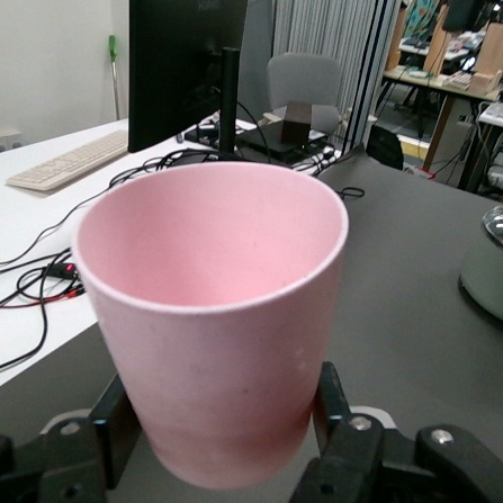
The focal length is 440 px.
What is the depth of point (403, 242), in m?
0.969
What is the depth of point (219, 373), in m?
0.093
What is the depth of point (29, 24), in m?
2.080
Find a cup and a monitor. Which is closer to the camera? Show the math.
Cup: at (209, 261), depth ≈ 15.4 cm
Monitor: at (187, 19), depth ≈ 88.3 cm
Compare the depths: 15.4 < 88.3
Closer: cup
